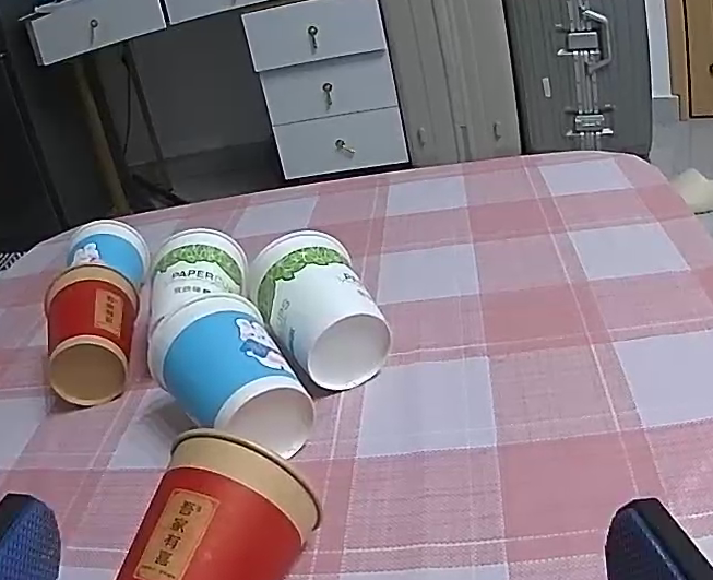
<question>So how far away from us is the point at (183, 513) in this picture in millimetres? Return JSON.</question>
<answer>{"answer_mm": 237}</answer>
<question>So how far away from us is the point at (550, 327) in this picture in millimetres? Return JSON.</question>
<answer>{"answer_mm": 400}</answer>
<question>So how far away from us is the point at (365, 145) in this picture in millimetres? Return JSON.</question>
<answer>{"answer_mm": 1750}</answer>
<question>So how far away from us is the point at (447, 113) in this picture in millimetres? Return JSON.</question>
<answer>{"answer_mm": 1664}</answer>
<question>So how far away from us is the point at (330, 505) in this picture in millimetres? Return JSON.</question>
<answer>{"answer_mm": 310}</answer>
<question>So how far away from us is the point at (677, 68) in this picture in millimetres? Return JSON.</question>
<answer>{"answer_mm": 1975}</answer>
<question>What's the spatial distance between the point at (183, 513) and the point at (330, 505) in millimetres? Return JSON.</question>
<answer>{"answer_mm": 93}</answer>
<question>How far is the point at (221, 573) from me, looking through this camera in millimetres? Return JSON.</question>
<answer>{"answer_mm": 227}</answer>
